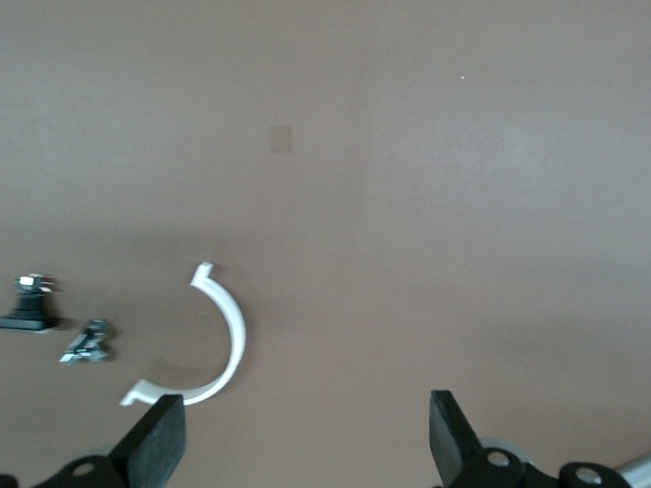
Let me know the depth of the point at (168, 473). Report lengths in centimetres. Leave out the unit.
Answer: 13.6
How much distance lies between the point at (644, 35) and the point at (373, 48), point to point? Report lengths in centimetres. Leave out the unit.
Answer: 30.5
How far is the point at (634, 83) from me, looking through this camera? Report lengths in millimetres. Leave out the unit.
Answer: 462
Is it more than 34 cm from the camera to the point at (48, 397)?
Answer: yep
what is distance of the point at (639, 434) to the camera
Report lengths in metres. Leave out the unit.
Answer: 0.518
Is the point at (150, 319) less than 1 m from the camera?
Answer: yep
